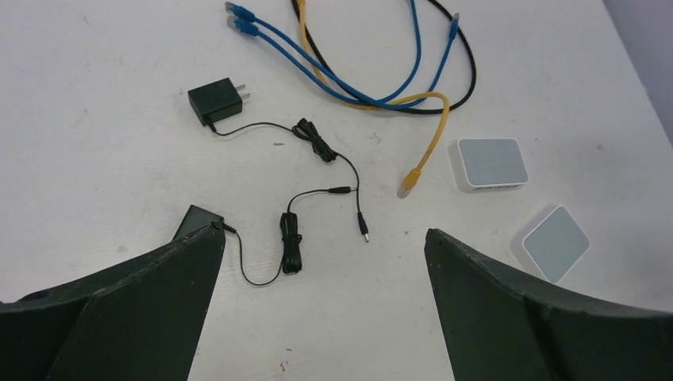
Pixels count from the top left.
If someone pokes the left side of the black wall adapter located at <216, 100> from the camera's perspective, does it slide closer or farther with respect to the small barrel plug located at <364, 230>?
Closer

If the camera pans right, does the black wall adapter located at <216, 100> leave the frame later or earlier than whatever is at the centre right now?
Earlier

